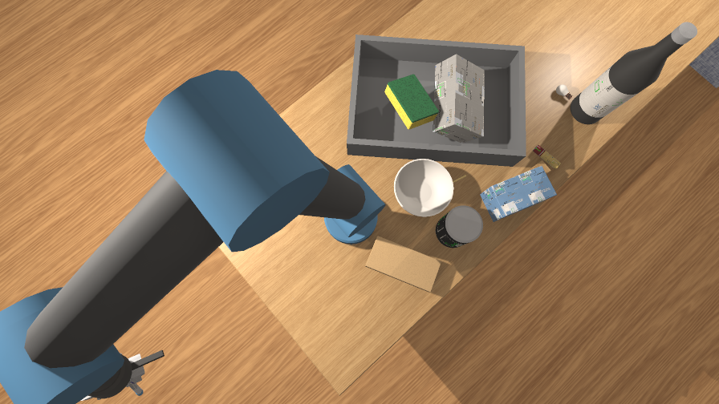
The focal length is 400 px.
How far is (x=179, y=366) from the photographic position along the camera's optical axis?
4.933 ft

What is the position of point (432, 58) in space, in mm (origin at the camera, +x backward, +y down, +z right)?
(-959, -340, 173)

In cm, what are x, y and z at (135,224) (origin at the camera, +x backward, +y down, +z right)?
(-29.5, 1.6, -16.4)

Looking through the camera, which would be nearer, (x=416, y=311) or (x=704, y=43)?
(x=416, y=311)

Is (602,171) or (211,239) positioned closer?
(211,239)

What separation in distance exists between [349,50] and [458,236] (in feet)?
4.142

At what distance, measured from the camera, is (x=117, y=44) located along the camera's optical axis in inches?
70.03

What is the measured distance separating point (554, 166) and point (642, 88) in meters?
0.218

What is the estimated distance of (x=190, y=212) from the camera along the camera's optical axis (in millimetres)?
276

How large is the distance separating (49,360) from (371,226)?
0.591 m

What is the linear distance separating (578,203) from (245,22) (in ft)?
5.317

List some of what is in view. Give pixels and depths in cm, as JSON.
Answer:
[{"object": "box", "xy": [459, 99], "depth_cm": 85.0}, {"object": "battery", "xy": [546, 156], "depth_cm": 91.2}, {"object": "bowl", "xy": [423, 187], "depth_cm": 90.9}, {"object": "bottle", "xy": [627, 77], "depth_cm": 76.5}]

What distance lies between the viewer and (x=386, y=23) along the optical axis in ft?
5.928

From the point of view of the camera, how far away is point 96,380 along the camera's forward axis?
0.409 meters

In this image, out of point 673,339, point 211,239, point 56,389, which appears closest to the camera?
point 211,239

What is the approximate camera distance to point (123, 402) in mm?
1477

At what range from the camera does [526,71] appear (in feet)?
3.197

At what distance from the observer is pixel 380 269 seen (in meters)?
0.848
